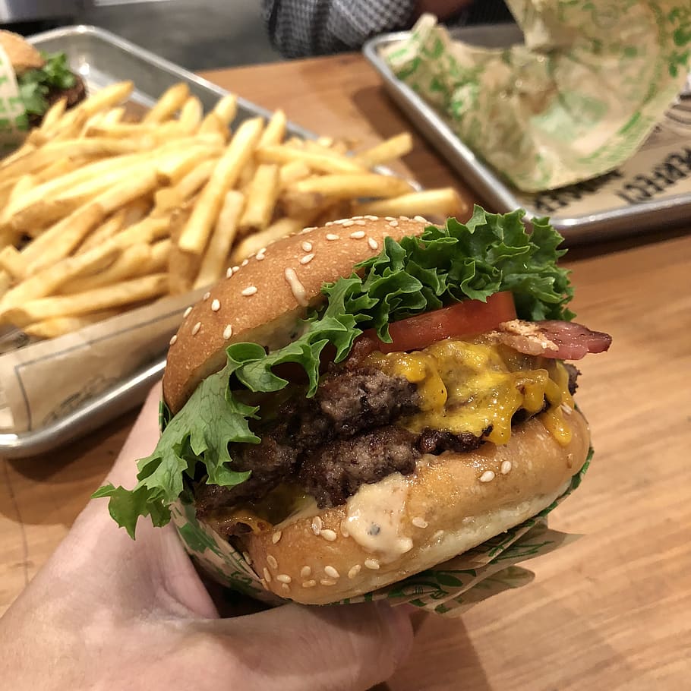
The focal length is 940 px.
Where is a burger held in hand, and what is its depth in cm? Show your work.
Location: (370, 401)
Edge pixels: (112, 515), (568, 313)
Apparent size = √((568 − 112)² + (515 − 313)²) = 499 px
True size ≈ 13.2 cm
Distance = focal length × true size ÷ apparent size = 940 × 13.2 ÷ 499 = 24.9 cm
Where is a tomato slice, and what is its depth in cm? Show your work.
Location: (448, 323)
Edge pixels: (363, 335), (515, 306)
Apparent size = √((515 − 363)² + (335 − 306)²) = 155 px
True size ≈ 4.2 cm
Distance = focal length × true size ÷ apparent size = 940 × 4.2 ÷ 155 = 25.5 cm
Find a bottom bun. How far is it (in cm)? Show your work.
Location: (418, 517)
Edge pixels: (263, 581), (588, 444)
Apparent size = √((588 − 263)² + (581 − 444)²) = 353 px
True size ≈ 9.1 cm
Distance = focal length × true size ÷ apparent size = 940 × 9.1 ÷ 353 = 24.2 cm
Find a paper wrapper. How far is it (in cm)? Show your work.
Location: (417, 588)
Edge pixels: (201, 564), (575, 537)
Apparent size = √((575 − 201)² + (564 − 537)²) = 375 px
True size ≈ 10.7 cm
Distance = focal length × true size ÷ apparent size = 940 × 10.7 ÷ 375 = 26.8 cm
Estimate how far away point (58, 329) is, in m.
0.344
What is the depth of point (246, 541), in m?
0.260
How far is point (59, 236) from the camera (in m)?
0.373
